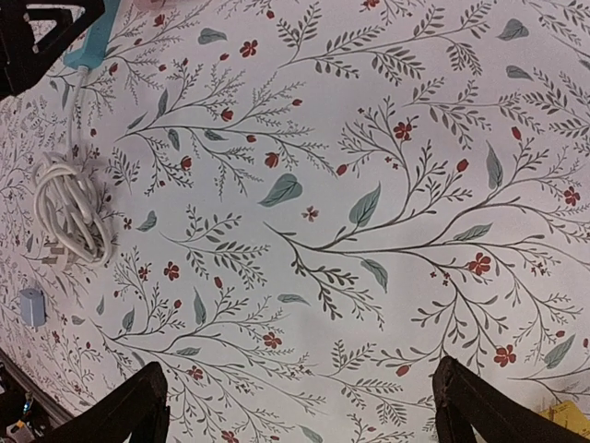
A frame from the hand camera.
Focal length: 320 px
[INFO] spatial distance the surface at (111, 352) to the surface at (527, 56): 482 millimetres.
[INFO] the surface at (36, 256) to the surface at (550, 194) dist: 565 millimetres.
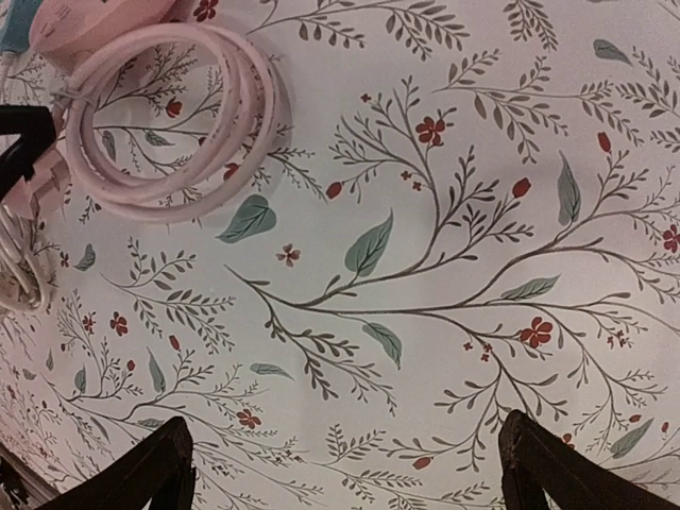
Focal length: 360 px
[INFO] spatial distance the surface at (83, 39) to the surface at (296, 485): 279 millimetres.
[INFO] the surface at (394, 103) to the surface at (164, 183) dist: 107 millimetres.
